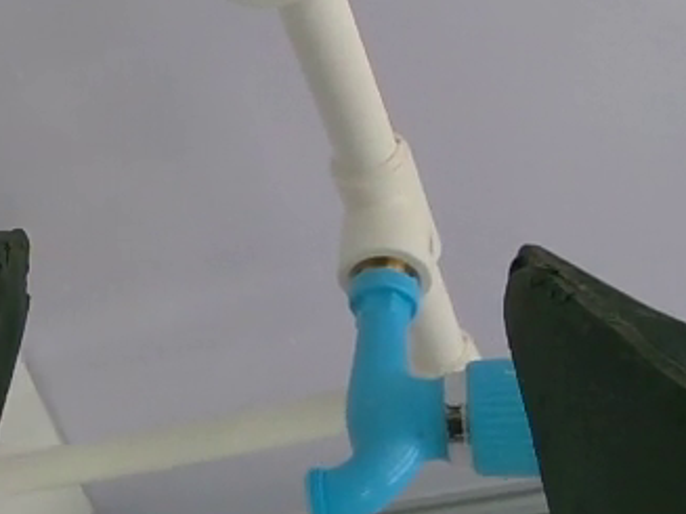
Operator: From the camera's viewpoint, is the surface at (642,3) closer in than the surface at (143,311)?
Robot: Yes.
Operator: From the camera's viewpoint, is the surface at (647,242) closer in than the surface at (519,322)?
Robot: No.
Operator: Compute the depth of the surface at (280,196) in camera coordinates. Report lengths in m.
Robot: Estimated at 0.632 m.
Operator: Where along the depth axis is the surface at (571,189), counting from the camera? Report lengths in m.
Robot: It's roughly 0.609 m from the lens.
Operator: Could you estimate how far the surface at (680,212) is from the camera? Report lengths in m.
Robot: Roughly 0.609 m from the viewpoint.
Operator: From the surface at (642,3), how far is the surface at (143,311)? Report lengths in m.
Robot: Approximately 0.447 m.
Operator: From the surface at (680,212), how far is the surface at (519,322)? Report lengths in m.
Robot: That's roughly 0.513 m.
